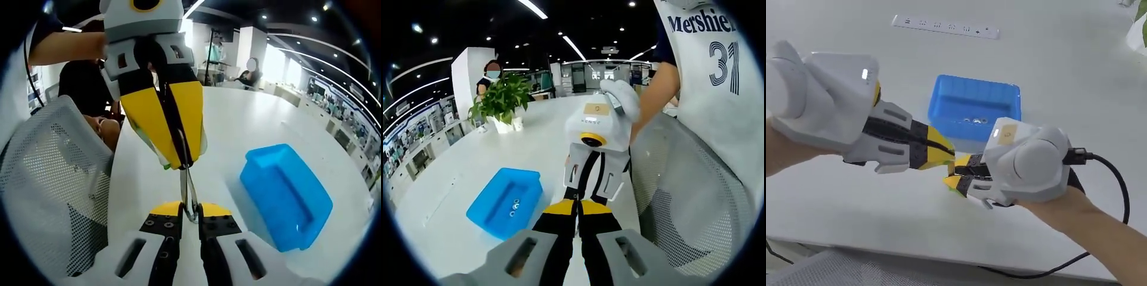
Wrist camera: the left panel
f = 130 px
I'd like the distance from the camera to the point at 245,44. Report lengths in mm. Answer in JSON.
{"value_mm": 2798}
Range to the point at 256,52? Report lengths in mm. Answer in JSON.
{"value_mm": 2821}
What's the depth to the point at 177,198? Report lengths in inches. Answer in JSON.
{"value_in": 6.5}
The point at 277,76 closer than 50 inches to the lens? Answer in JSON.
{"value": false}
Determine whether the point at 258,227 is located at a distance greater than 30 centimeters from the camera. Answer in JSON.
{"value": false}
